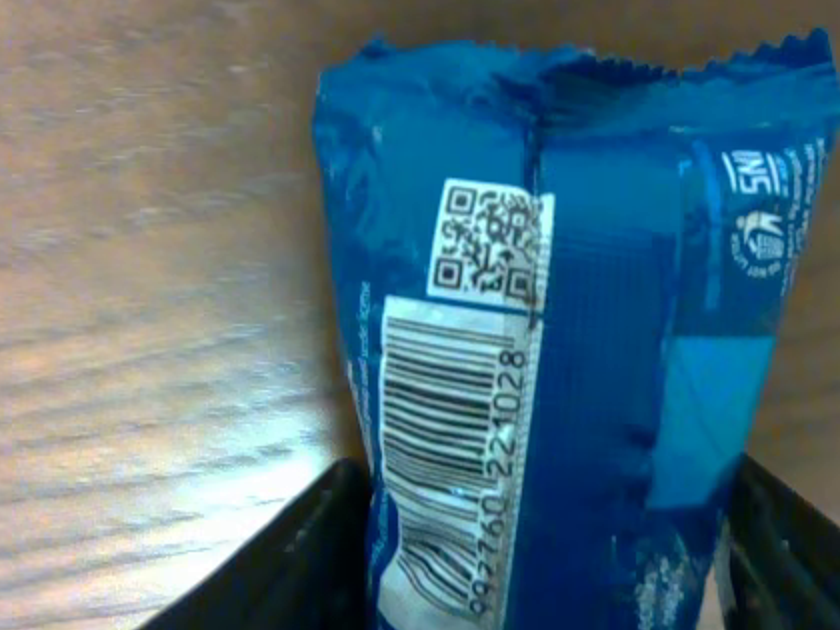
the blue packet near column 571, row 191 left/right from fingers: right by 0.005 meters
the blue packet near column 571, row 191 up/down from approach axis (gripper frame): up by 0.051 meters
